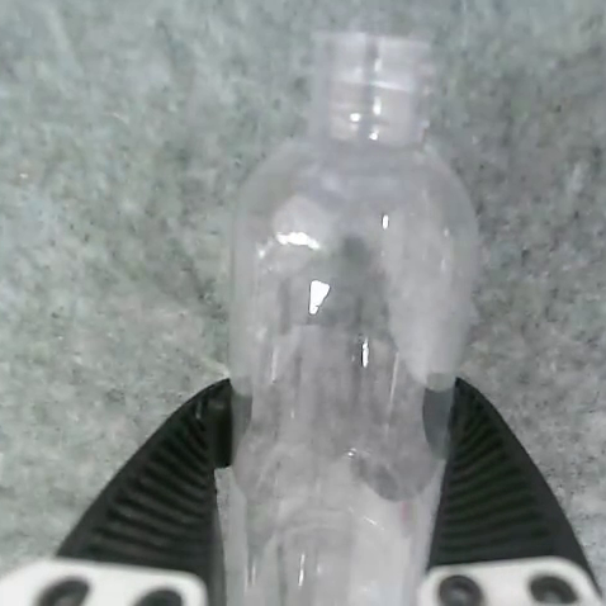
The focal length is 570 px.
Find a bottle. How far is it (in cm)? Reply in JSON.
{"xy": [355, 235], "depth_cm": 11.7}
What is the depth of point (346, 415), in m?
0.13
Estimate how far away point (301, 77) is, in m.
0.12
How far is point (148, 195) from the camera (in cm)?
12.4
